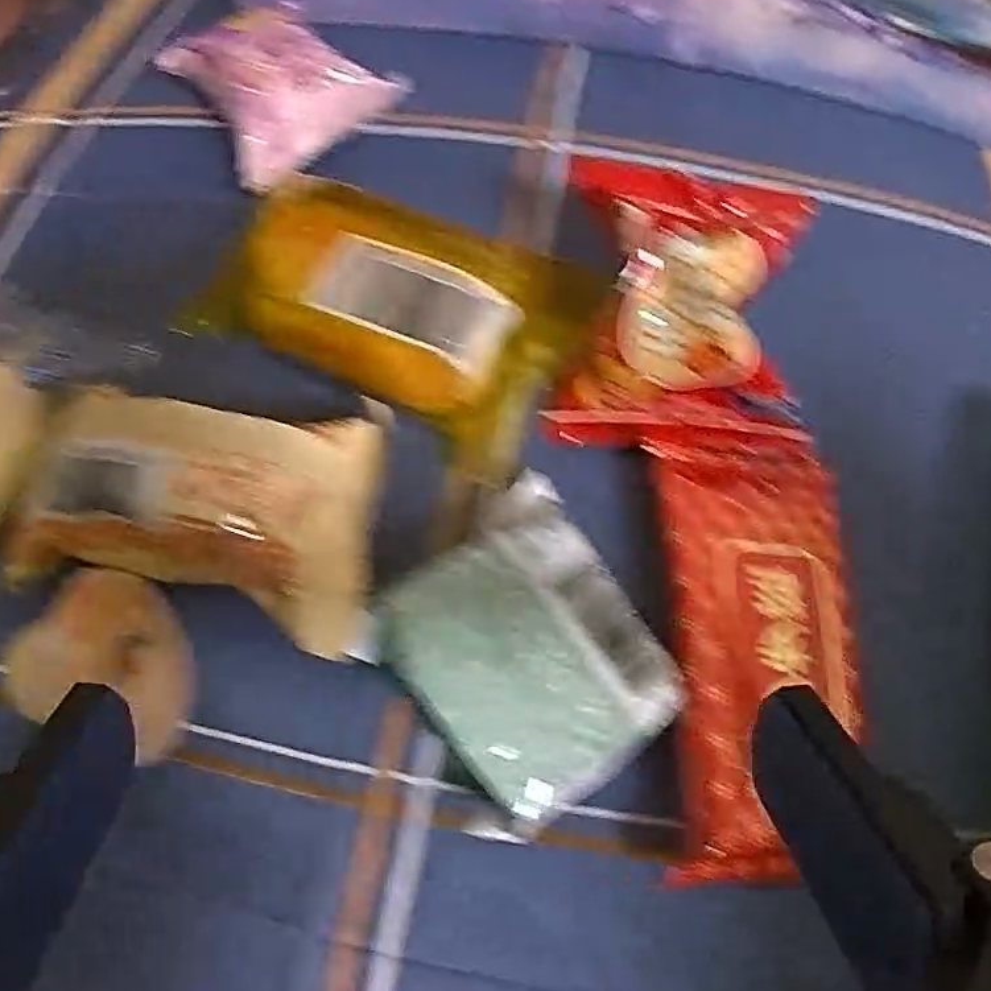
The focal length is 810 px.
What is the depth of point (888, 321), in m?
0.245
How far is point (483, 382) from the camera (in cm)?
20.9
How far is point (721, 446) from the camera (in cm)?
21.1
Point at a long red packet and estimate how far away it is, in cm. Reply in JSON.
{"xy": [758, 605], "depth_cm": 18.9}
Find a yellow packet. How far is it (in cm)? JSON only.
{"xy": [387, 316], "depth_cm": 20.6}
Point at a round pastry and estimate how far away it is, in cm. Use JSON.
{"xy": [104, 644], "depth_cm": 17.8}
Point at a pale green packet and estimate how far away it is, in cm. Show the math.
Position in the image: (525, 686)
Opposite edges: (449, 551), (617, 774)
Size in the image = √((617 - 449)² + (774 - 551)²) = 279 px
True size ≈ 6.4 cm
Distance from the camera = focal length × true size / size in the image = 810 × 6.4 / 279 = 18.6 cm
